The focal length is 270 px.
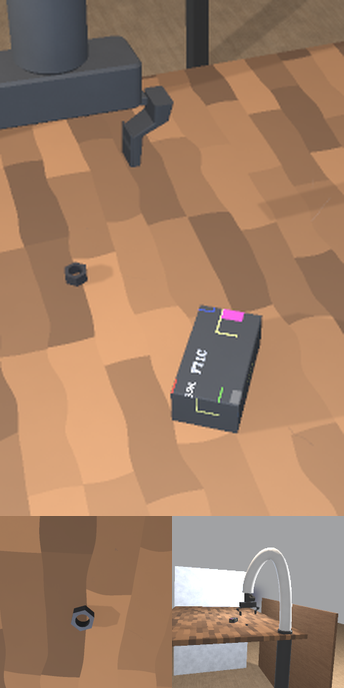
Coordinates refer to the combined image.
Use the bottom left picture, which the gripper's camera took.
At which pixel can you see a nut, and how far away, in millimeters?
[82, 624], 208 millimeters

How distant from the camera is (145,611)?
20.6 centimetres

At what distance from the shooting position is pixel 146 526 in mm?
179

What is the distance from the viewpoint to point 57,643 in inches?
8.72

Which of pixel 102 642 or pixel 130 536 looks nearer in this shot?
pixel 130 536

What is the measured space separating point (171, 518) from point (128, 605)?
0.221 ft

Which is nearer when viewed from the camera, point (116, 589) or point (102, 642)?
point (116, 589)

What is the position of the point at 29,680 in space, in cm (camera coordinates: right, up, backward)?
(-5.0, -7.0, -23.9)

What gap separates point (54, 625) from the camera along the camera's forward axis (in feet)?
0.70

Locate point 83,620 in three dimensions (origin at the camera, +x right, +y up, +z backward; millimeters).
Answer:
(-2, -14, -211)

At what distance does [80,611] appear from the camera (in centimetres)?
19.8

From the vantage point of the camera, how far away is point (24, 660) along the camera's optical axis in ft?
0.76

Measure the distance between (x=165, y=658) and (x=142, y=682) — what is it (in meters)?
0.03

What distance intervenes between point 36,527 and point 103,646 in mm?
106

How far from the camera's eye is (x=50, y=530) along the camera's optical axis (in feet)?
0.60

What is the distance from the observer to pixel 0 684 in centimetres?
24.3

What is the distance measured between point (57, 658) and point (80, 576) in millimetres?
76
